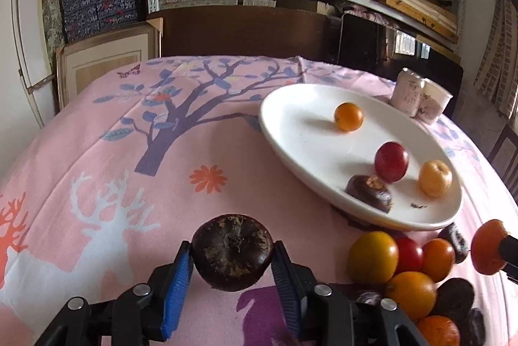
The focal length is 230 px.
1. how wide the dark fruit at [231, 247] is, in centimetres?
Around 4.0 cm, I'd say.
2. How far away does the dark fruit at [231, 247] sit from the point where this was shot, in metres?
Maybe 0.105 m.
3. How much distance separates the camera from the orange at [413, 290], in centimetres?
Roughly 9.5 cm from the viewpoint.
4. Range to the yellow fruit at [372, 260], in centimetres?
Roughly 11.3 cm.
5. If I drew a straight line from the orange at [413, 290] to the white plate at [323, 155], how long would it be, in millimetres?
roughly 157 mm
